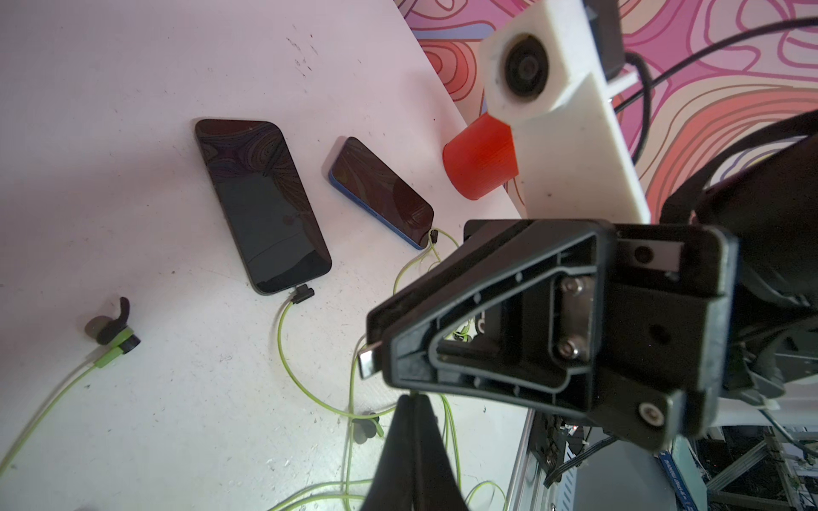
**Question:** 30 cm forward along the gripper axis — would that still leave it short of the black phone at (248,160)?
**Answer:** no

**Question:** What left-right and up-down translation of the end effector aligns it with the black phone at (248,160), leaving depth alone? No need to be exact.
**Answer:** Approximately 14 cm left and 4 cm up.

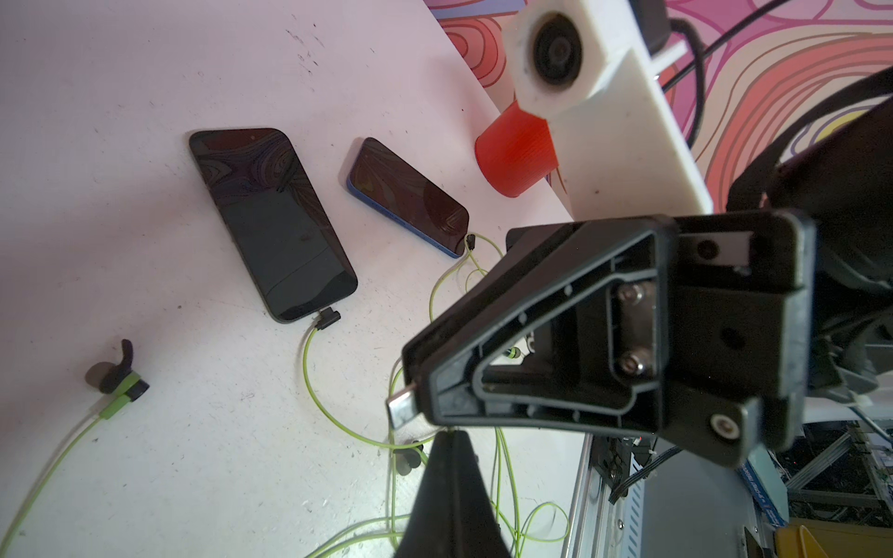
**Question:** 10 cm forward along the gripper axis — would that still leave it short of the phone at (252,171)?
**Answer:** yes

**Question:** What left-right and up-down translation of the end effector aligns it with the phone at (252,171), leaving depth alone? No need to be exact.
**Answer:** Approximately 15 cm left and 5 cm up.

